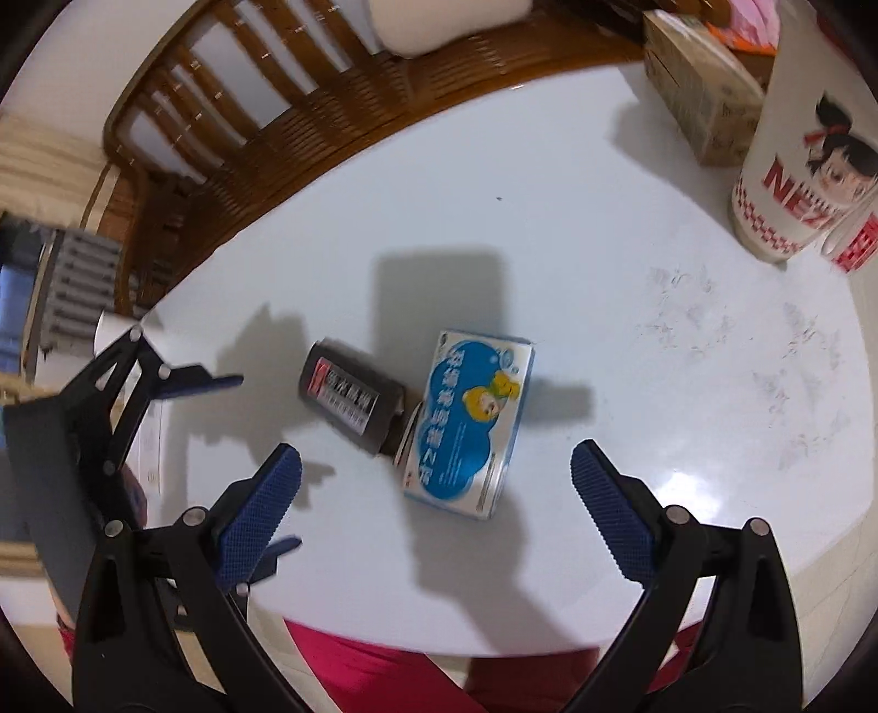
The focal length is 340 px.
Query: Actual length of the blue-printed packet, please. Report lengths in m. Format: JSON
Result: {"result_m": 0.111}
